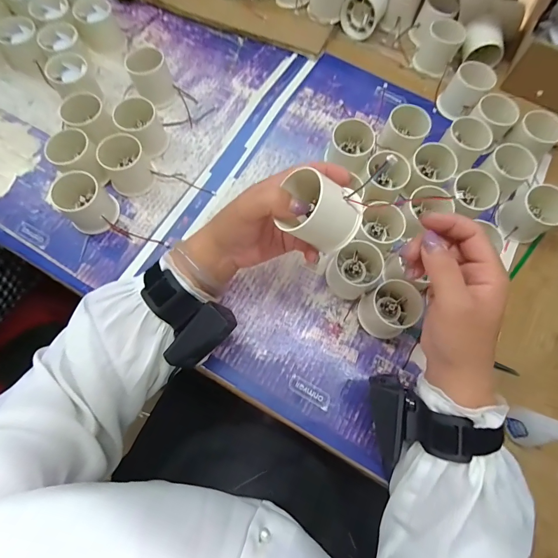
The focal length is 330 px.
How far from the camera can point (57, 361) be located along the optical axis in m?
0.30

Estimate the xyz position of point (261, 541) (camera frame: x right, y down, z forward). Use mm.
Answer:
(-13, 200, 249)

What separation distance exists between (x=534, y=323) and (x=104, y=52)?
0.69 m

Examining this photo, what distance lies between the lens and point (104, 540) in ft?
0.66

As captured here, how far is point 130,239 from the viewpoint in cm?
39.6

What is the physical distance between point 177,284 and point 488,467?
0.954 ft

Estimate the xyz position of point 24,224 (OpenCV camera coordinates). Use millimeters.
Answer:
(-308, -66, 396)

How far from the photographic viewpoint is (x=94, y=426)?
30.1 cm

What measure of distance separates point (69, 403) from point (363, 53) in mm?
591

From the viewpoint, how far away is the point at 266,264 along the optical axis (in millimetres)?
397

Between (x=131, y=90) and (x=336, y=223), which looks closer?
(x=336, y=223)

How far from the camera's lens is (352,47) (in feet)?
1.65

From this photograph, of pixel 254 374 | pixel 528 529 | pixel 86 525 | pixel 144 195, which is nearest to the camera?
pixel 86 525

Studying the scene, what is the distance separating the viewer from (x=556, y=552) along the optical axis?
31.2 centimetres

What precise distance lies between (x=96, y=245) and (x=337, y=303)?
29.5 cm

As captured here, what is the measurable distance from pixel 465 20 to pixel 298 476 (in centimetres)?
65.5

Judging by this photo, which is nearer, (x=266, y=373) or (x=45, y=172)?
(x=266, y=373)

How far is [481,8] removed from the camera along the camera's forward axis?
46.7 centimetres

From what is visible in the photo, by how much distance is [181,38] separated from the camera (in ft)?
1.66

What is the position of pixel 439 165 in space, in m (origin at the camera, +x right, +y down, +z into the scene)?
(0.201, -0.142, 0.411)

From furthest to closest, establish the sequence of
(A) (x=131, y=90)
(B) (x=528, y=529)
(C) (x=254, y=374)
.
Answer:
(A) (x=131, y=90), (C) (x=254, y=374), (B) (x=528, y=529)

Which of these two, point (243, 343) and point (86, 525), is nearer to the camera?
point (86, 525)

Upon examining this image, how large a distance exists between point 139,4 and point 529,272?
27.17 inches
